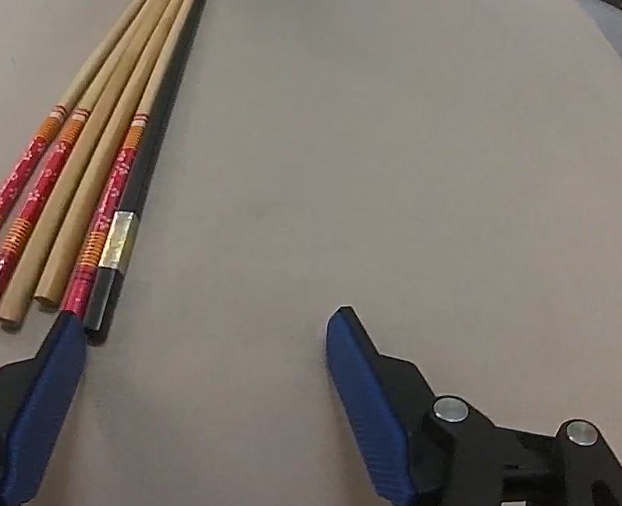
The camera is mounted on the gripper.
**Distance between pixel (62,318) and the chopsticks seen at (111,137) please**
Close to 74mm.

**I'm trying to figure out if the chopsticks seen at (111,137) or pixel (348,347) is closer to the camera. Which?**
Pixel (348,347) is nearer.

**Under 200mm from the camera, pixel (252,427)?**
yes

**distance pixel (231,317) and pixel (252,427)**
That's roughly 31mm.

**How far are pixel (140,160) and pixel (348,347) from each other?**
About 92mm.

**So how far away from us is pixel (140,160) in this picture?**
About 148mm.

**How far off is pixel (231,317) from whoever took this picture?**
The depth is 127mm.

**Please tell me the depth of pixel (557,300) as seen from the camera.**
Pixel (557,300) sits about 142mm away.

